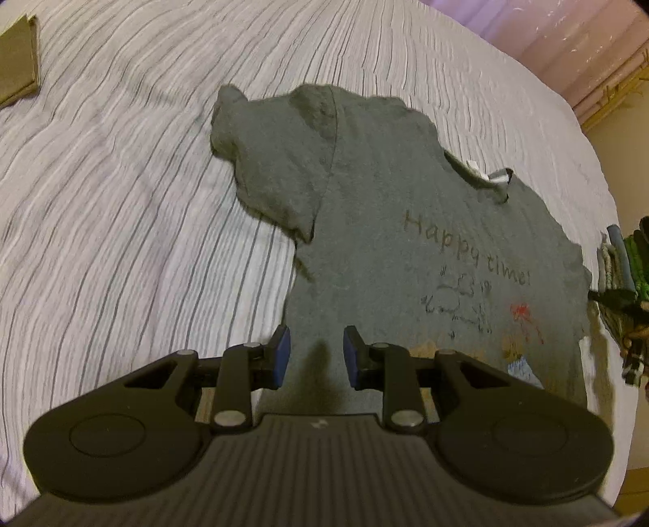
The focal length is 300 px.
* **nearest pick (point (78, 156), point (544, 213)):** point (78, 156)
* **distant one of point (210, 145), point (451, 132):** point (451, 132)
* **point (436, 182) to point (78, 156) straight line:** 33.2 cm
